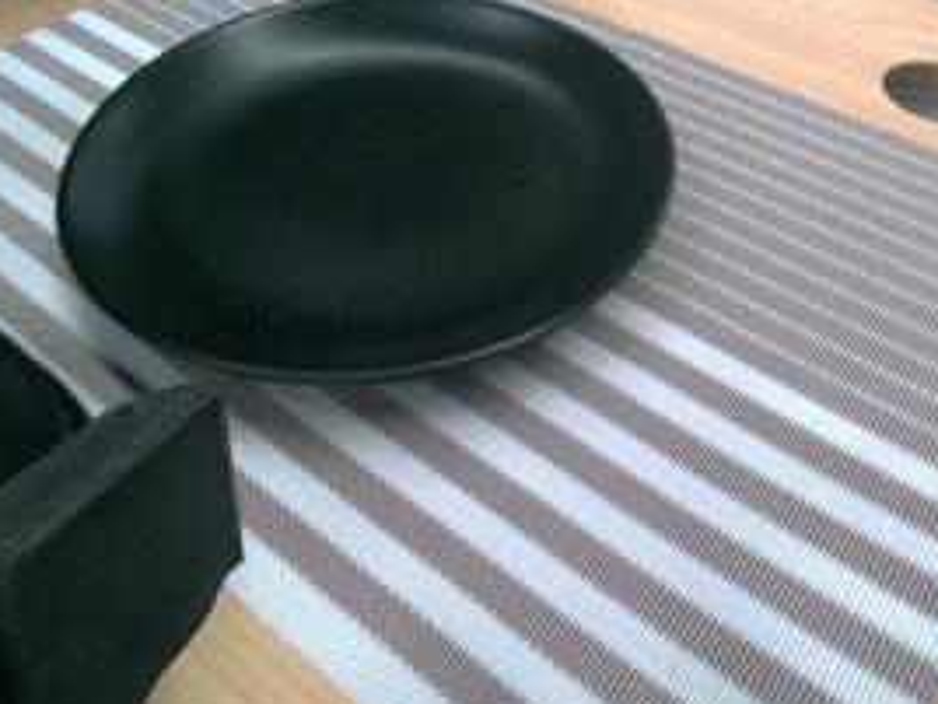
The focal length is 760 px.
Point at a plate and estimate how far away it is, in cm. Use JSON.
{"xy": [365, 183], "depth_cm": 28.6}
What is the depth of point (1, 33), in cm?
36.2
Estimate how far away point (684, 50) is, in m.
0.360
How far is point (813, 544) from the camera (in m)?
0.210
